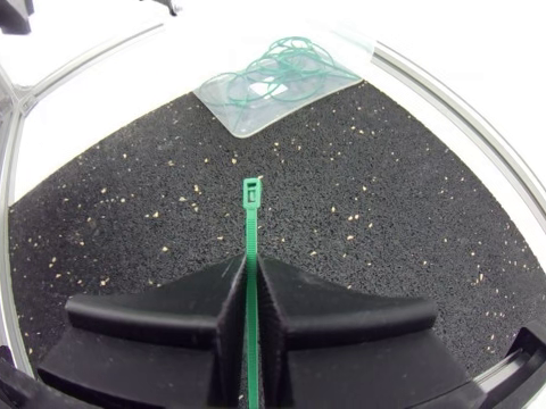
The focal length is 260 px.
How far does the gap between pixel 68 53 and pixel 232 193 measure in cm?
60.8

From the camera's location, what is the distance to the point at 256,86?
0.290 meters

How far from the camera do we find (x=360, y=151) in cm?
28.1

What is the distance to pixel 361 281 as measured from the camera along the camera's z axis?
21.2 cm

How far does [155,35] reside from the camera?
49.1 centimetres

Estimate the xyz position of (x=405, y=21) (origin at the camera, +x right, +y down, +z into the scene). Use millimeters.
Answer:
(241, -315, 323)

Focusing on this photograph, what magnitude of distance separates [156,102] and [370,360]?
40.6 cm

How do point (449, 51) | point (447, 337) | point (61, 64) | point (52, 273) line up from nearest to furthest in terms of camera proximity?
point (447, 337)
point (52, 273)
point (449, 51)
point (61, 64)

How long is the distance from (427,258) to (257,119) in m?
0.241

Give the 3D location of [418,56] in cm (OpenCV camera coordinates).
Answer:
(26.5, -25.8, 35.2)

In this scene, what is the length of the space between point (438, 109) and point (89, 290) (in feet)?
1.759

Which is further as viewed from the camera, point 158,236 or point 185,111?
point 185,111

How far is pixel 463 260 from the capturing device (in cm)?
21.5

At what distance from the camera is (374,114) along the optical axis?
312 mm

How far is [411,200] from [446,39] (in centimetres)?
29.4

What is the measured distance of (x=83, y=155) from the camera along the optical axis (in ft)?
0.944

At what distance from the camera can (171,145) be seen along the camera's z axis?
28.8 centimetres

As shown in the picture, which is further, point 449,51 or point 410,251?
point 449,51

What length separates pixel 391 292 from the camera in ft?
0.676

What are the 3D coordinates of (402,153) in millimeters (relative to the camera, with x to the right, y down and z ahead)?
(157, -59, 280)

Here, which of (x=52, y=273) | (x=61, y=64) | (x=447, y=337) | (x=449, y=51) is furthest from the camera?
(x=61, y=64)

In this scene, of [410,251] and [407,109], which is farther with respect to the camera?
[407,109]

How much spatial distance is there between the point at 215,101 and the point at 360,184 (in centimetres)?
19.7
